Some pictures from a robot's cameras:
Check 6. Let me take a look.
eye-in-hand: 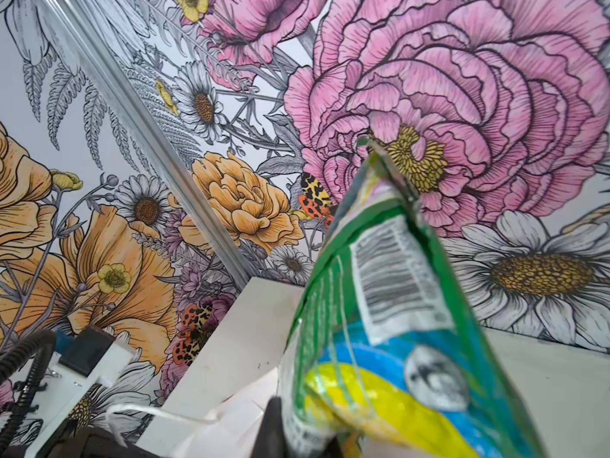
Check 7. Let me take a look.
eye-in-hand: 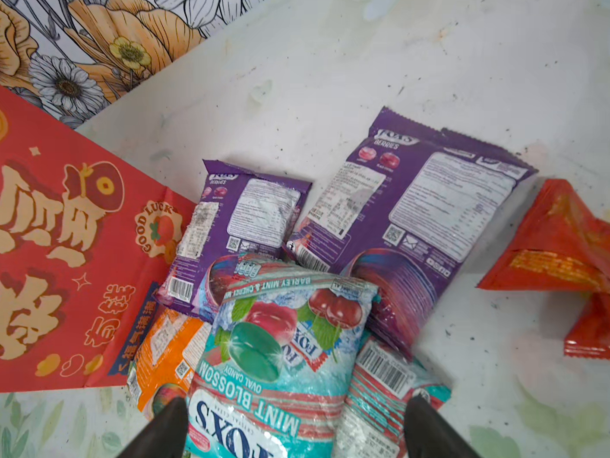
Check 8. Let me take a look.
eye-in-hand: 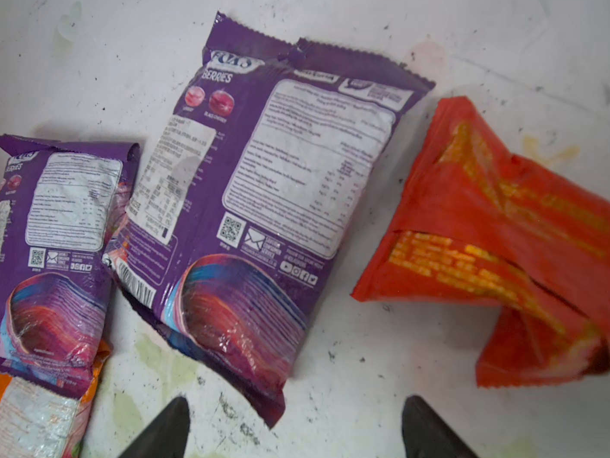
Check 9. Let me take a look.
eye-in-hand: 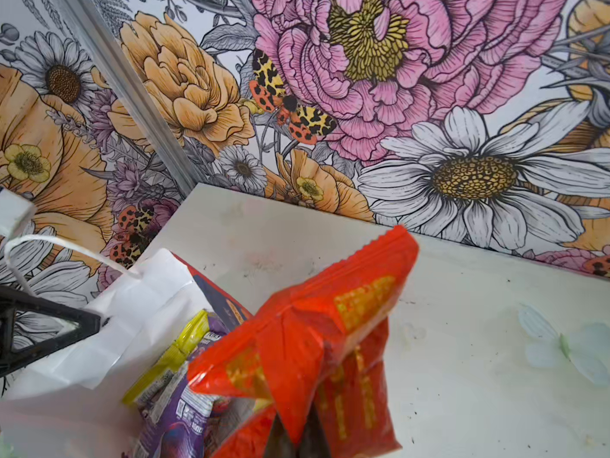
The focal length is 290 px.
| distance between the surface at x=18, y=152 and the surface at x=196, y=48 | 331 millimeters |
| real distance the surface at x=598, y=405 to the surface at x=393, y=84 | 439 millimeters |
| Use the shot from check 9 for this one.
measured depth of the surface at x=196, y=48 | 477 millimeters |
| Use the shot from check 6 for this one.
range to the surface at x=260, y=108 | 442 millimeters |
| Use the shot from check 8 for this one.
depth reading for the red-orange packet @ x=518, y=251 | 84 millimeters |
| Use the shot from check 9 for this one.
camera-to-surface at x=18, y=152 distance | 467 millimeters |
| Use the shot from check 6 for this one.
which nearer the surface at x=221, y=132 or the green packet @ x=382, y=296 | The green packet @ x=382, y=296 |
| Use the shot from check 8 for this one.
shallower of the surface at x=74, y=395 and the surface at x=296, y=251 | The surface at x=296, y=251 |
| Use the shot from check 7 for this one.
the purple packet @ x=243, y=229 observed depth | 280 millimeters |
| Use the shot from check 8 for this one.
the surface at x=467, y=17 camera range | 139 millimeters |
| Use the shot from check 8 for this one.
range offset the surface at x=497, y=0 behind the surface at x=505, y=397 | 22 millimeters |
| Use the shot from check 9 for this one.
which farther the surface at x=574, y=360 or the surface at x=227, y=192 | The surface at x=227, y=192 |
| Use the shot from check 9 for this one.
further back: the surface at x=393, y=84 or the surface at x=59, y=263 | The surface at x=59, y=263 |
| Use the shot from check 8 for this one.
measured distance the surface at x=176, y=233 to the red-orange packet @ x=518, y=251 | 139 millimeters |
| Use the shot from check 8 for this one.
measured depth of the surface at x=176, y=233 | 144 millimeters |
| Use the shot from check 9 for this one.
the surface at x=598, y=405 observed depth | 347 millimeters |
